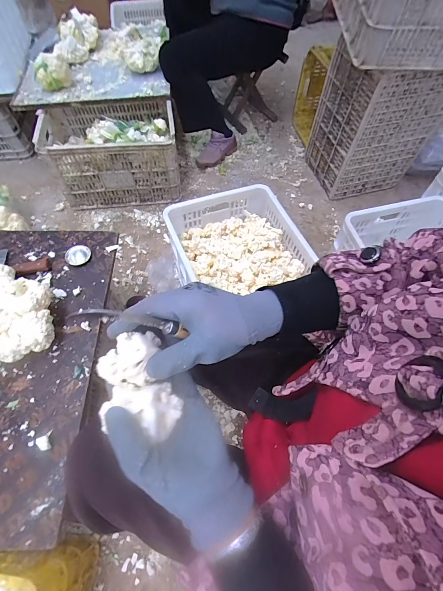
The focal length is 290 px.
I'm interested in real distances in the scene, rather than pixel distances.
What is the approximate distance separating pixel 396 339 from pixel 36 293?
0.683 metres

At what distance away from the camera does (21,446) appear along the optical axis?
56.7 centimetres

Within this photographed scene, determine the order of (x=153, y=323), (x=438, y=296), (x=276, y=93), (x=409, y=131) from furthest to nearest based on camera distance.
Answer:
(x=276, y=93) → (x=409, y=131) → (x=153, y=323) → (x=438, y=296)

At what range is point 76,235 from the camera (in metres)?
0.838

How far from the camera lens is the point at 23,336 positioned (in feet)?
1.974

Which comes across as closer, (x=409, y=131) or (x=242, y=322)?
(x=242, y=322)

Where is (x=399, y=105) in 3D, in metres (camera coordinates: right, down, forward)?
(0.620, -0.663, 0.995)

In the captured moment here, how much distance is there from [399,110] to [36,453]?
146.4cm

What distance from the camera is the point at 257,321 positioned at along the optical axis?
29.8 centimetres

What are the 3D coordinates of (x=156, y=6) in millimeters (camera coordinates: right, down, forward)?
(-420, -1874, 1850)

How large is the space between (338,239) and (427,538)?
0.910 metres

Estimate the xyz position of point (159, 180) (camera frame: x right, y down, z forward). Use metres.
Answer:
(-0.266, -0.495, 1.225)

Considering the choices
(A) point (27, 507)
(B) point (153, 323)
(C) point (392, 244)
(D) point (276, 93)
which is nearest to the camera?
(B) point (153, 323)

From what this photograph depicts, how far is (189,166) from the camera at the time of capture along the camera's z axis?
147.7 centimetres

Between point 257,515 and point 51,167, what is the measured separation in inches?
51.09

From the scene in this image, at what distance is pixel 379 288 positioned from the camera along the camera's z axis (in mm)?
333

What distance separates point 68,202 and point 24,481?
113.2cm

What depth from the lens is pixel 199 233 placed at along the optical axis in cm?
98.4

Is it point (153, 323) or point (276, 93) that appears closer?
point (153, 323)

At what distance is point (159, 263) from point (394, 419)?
0.998 meters

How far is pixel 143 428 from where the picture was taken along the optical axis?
0.257m

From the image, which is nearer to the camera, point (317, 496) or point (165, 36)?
point (317, 496)

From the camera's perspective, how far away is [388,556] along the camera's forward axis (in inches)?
6.96
